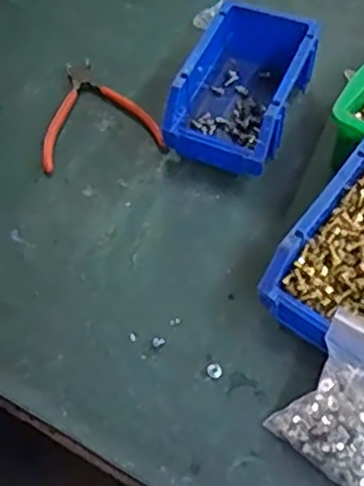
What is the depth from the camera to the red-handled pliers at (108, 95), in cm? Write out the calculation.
Opposite edges: (41, 147), (167, 148)
Actual size across the view ≈ 13.3 cm
Apparent size = √((167 - 41)² + (148 - 147)²) = 126 px
Focal length ≈ 640 px
Distance = focal length × actual size / apparent size = 640 × 13.3 / 126 = 67.6 cm
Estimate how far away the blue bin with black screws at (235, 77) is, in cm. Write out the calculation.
Opposite edges: (273, 11), (202, 164)
Actual size across the view ≈ 16.5 cm
Apparent size = √((273 - 202)² + (164 - 11)²) = 169 px
Distance = focal length × actual size / apparent size = 640 × 16.5 / 169 = 62.5 cm
